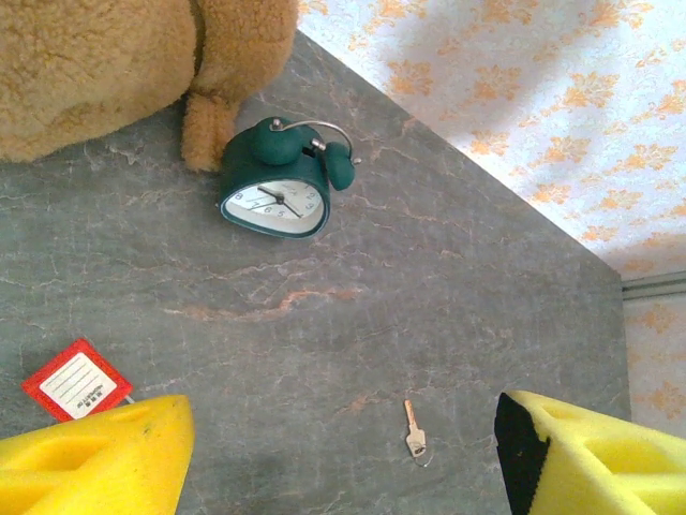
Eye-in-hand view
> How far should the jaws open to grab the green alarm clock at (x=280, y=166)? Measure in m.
0.09 m
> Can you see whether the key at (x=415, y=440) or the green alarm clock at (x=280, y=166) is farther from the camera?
the key
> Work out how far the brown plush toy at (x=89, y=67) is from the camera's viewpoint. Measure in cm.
21 cm
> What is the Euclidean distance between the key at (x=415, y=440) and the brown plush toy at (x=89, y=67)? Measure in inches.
15 in
